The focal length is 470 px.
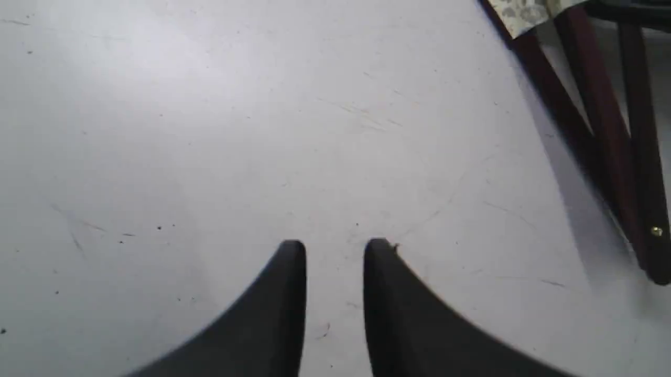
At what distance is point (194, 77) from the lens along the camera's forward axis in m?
0.20

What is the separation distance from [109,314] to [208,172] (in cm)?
6.6

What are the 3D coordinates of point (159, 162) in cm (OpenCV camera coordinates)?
(-7.1, 0.1, 19.7)

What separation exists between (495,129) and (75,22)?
197mm

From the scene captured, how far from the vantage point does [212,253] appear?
0.640 ft

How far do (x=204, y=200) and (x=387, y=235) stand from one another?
0.271 feet

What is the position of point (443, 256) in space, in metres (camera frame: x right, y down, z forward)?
(0.053, 0.045, 0.221)

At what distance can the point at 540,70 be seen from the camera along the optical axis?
250 mm

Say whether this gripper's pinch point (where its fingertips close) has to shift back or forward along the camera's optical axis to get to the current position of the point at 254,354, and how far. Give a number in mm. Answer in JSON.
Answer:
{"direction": "back", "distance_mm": 55}

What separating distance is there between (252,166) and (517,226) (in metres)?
0.13

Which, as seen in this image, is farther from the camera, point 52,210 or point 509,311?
point 509,311

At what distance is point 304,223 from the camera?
207mm

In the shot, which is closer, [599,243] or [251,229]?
[251,229]

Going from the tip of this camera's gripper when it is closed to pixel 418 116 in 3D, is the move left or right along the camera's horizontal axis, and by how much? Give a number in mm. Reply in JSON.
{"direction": "right", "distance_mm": 41}

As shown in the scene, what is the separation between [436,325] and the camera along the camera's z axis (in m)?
0.08

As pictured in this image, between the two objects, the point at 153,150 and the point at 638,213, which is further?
the point at 638,213

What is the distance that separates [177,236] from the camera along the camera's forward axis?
0.19 metres

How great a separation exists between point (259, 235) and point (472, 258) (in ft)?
0.33

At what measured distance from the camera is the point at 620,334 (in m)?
0.24

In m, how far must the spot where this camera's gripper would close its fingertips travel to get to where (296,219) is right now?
0.09

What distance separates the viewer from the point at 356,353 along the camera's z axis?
20.3 centimetres

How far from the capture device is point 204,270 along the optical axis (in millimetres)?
193

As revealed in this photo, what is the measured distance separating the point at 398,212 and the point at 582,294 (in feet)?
0.34

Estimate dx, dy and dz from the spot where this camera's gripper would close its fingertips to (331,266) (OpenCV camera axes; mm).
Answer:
(-1, 17, 85)

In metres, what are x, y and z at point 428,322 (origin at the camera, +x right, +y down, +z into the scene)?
(0.016, 0.027, 0.078)
